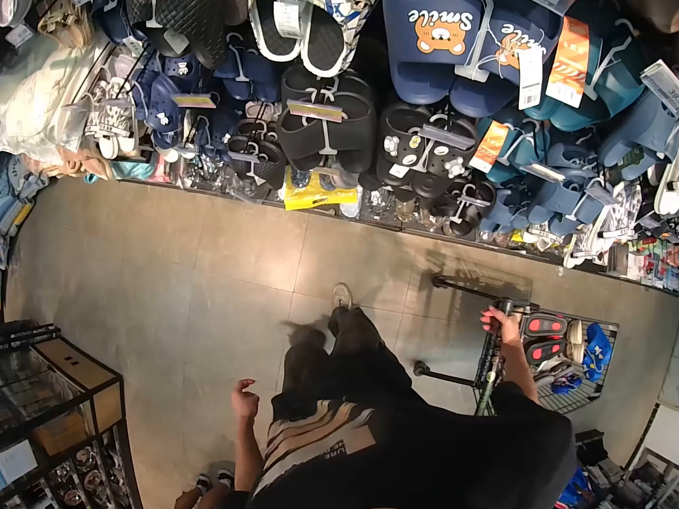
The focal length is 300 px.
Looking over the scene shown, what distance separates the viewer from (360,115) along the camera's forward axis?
1.837ft

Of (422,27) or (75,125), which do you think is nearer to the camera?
(422,27)

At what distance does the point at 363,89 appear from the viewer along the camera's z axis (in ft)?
1.86

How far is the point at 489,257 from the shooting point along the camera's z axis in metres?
1.54

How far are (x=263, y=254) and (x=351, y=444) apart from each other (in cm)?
138.9

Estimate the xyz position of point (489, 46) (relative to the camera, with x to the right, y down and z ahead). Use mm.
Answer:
(170, -231, 236)

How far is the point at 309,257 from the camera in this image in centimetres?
155.2

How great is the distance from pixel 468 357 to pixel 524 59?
1630mm

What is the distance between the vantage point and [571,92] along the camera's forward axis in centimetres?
28.3

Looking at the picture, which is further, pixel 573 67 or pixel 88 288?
pixel 88 288

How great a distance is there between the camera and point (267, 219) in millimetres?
1562

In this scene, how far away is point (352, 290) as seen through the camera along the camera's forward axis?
5.217 feet

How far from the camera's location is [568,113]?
37.9 cm

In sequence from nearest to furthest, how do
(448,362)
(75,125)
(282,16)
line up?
1. (282,16)
2. (75,125)
3. (448,362)

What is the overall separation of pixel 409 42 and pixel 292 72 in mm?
380

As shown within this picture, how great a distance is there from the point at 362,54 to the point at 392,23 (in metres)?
0.35

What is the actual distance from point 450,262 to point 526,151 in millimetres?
1021

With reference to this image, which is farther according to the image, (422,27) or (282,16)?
(282,16)

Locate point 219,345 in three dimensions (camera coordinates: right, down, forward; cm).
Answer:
(-68.4, 52.8, 153.5)

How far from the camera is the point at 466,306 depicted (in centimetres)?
154.0

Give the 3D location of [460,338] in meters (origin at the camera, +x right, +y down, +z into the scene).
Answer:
(0.697, 0.493, 1.556)

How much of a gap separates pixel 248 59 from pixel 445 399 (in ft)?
6.34

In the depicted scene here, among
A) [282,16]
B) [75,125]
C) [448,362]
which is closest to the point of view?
[282,16]
